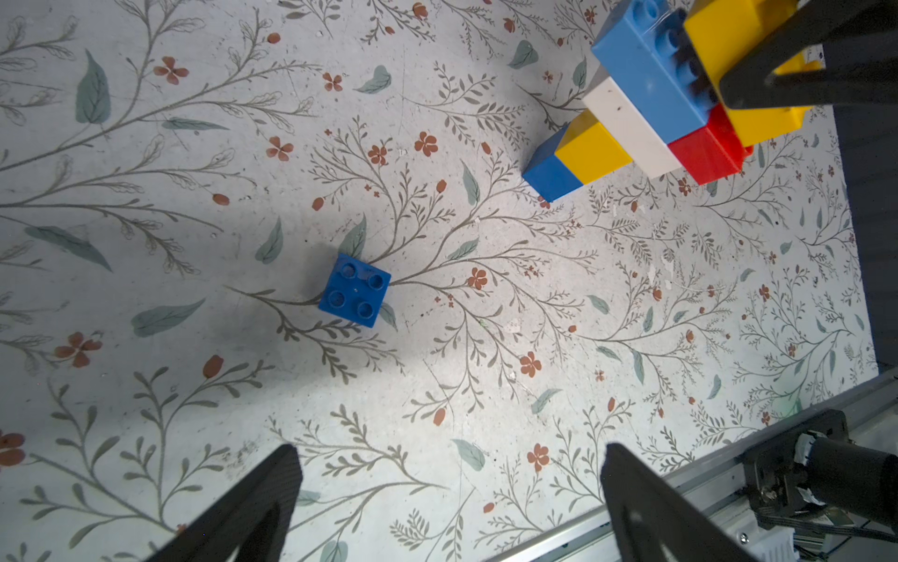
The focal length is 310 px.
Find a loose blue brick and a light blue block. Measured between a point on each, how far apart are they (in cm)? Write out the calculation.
Loose blue brick: at (355, 290), depth ≈ 17.6 cm
Light blue block: at (647, 111), depth ≈ 15.9 cm
Gap across the image ≈ 17.4 cm
Depth gap = 17.6 − 15.9 = 1.7 cm
Distance = √(gap across the image² + depth gap²) = √(17.4² + 1.7²) = 17.5 cm
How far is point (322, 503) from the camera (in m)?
0.179
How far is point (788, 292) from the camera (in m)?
0.379
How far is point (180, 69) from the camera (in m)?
0.171
